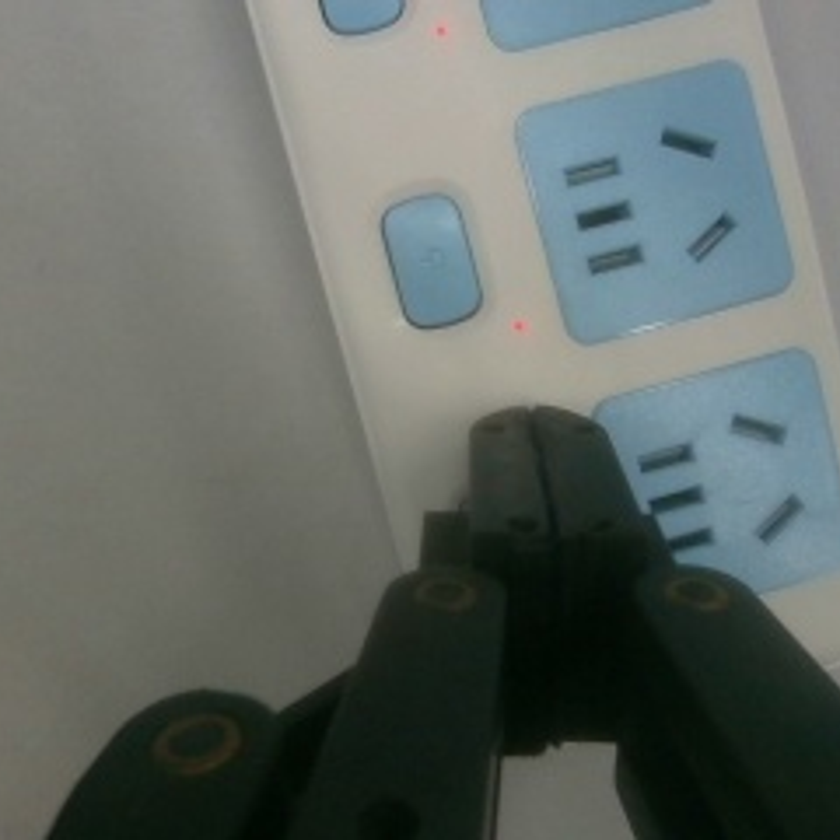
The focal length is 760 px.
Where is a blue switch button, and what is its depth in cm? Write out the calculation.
Pixel: (432, 264)
Edges: (415, 196), (446, 322)
Size in pixels = √((446 - 415)² + (322 - 196)²) = 130 px
Physical size ≈ 1.8 cm
Distance from the camera = focal length × physical size / size in pixels = 760 × 1.8 / 130 = 10.5 cm
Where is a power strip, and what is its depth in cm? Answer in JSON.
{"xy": [320, 211], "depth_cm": 10.6}
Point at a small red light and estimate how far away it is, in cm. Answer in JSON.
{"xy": [519, 323], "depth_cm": 10.8}
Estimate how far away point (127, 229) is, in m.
0.132
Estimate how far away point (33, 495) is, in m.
0.133
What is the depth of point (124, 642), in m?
0.136
